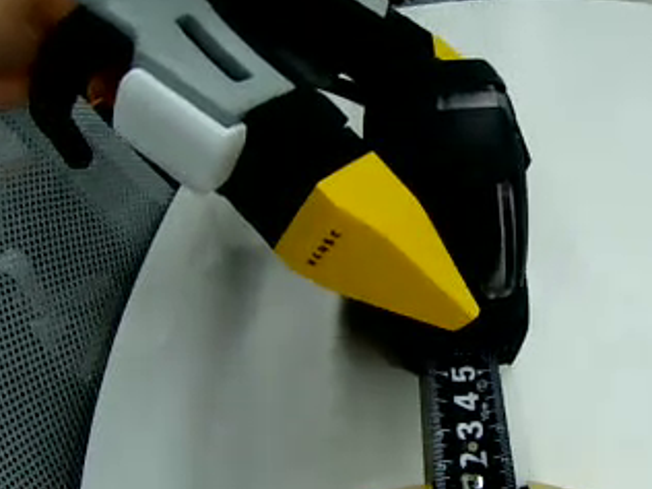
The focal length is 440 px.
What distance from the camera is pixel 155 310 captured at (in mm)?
210

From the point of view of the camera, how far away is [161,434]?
0.530 ft

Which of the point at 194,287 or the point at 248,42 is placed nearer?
the point at 248,42

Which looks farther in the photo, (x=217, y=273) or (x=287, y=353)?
(x=217, y=273)

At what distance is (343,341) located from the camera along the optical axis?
0.164 meters

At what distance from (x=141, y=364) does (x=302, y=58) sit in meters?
0.148

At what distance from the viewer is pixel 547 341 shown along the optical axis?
13.6cm

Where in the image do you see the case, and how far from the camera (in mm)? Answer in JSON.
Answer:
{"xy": [471, 217], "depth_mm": 106}

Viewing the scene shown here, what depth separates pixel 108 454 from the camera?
0.534ft

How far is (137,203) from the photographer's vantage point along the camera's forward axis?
26.4cm

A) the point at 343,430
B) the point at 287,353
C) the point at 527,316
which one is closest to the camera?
the point at 527,316

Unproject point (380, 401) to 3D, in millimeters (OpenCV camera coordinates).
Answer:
(17, 53, 143)

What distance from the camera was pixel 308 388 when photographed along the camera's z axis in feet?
0.508

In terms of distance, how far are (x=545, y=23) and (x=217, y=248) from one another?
334 mm

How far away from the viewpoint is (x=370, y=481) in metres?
0.125

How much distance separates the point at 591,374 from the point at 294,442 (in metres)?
0.106

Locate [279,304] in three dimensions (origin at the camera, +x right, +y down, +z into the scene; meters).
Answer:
(-0.020, 0.025, 0.187)

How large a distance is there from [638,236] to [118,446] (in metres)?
0.247
